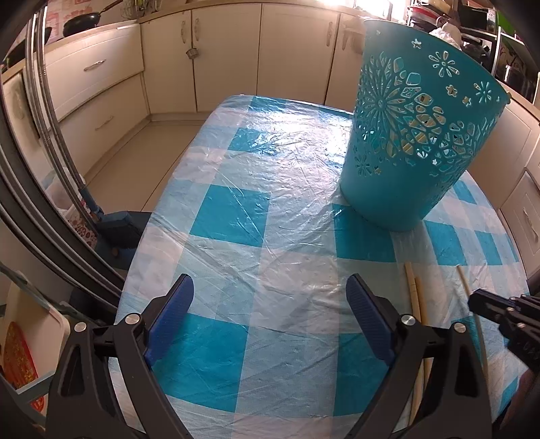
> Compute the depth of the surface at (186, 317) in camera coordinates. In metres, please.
Roughly 0.110 metres.
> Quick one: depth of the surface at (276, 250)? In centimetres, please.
Roughly 14.8 centimetres.
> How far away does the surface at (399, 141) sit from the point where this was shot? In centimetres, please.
Roughly 11.0 centimetres.
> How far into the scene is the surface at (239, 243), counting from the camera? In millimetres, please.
Roughly 148 millimetres.
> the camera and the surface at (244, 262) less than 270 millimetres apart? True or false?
True.
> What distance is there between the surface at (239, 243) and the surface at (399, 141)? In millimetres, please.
Roughly 133 millimetres.
